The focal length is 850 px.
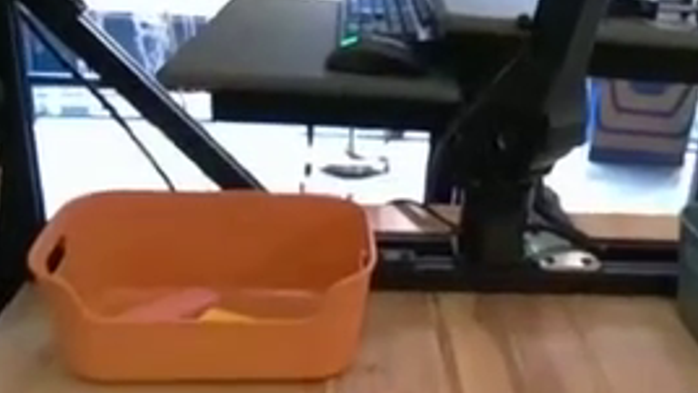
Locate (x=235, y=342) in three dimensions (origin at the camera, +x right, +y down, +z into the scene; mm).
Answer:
(-67, 89, 518)

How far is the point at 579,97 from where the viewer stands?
0.608 metres

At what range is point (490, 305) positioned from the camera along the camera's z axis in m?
0.642

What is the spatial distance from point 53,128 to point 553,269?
1.264 feet

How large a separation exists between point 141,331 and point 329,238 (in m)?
0.165

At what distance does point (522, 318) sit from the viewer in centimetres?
62.5

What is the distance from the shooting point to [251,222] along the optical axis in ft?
2.022

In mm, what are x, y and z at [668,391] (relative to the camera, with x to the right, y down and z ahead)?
(212, 129, 534)

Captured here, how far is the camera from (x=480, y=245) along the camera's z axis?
66.4 centimetres

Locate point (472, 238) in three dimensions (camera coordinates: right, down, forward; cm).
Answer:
(10.0, 3.4, 66.6)

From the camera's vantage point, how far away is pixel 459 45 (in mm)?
1038

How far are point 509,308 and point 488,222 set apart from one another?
0.226ft

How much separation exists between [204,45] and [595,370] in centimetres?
78.3

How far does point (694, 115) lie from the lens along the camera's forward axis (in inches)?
129.42

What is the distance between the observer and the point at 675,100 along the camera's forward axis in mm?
3294

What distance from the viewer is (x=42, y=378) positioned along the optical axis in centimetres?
53.6

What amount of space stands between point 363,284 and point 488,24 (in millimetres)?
580
